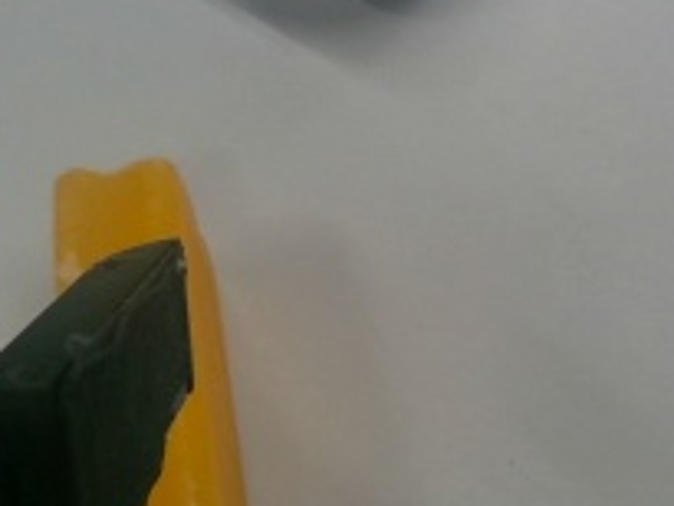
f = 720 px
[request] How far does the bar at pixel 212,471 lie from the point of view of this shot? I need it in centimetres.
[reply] 16.1 centimeters
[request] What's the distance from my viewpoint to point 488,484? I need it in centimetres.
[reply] 20.0 centimeters
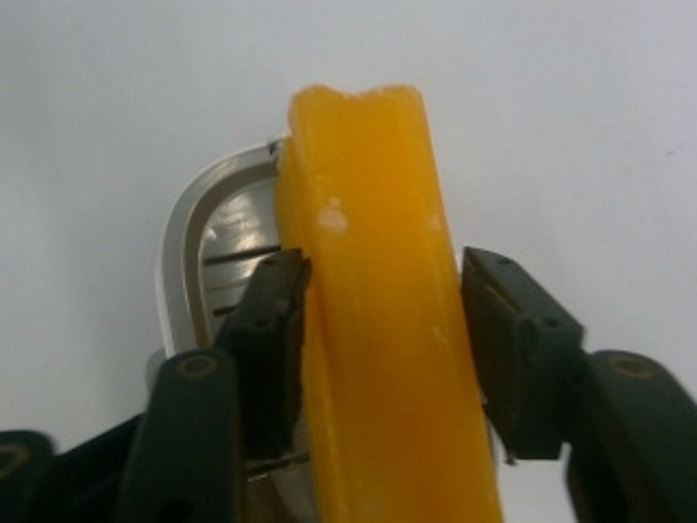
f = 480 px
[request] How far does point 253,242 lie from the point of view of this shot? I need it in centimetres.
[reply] 13.2 centimeters
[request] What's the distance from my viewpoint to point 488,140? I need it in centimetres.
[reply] 19.7 centimeters
